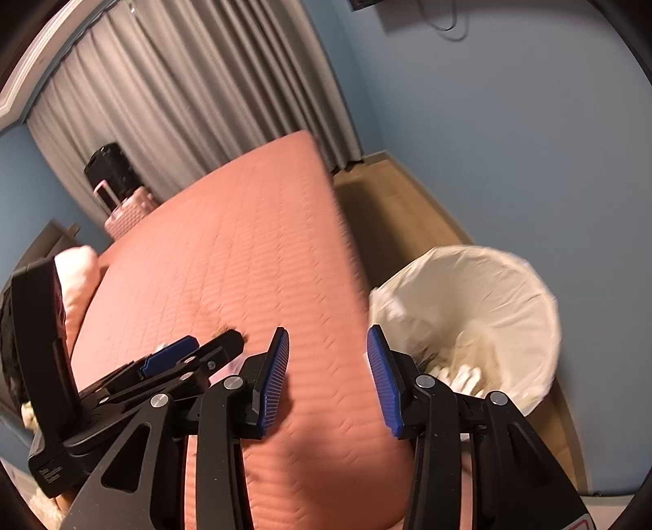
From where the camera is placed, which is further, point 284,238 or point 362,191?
point 362,191

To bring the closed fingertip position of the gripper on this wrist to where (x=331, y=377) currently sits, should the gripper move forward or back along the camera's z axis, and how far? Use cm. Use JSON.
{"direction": "forward", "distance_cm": 15.7}

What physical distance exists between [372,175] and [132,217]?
68.75 inches

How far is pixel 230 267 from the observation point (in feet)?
1.668

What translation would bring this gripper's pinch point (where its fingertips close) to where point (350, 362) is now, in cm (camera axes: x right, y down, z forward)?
(2.8, 7.3, 16.5)

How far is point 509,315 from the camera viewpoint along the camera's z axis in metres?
0.313

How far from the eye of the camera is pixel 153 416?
5.6cm

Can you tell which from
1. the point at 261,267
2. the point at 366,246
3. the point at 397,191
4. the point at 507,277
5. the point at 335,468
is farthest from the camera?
the point at 397,191

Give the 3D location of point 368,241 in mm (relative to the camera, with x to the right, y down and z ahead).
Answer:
(196, -151, 1180)

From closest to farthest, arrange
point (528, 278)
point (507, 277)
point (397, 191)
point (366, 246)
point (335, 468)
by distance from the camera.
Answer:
point (335, 468) < point (528, 278) < point (507, 277) < point (366, 246) < point (397, 191)

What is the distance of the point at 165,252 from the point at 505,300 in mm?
916

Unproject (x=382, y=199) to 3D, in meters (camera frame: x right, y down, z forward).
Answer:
(0.311, -0.415, 1.354)

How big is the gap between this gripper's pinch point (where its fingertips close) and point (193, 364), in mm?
77

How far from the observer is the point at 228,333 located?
0.153 metres

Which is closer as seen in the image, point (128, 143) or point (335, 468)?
point (335, 468)

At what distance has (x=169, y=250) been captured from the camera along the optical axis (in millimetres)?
713

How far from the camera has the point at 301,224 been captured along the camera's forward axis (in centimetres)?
51.7

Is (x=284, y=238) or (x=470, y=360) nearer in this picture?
(x=470, y=360)

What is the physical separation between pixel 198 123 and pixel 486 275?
5.791 feet

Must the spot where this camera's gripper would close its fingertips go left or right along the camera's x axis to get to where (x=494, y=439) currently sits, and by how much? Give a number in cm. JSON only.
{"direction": "right", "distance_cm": 4.8}

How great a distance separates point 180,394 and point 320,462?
0.682 ft

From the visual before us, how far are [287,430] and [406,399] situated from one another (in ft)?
0.800

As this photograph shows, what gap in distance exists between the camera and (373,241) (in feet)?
3.837

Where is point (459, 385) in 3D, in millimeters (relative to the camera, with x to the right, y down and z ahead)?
(212, 179, 334)

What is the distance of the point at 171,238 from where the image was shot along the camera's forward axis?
783 millimetres

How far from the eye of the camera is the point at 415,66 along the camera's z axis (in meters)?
0.636

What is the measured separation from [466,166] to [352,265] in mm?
618
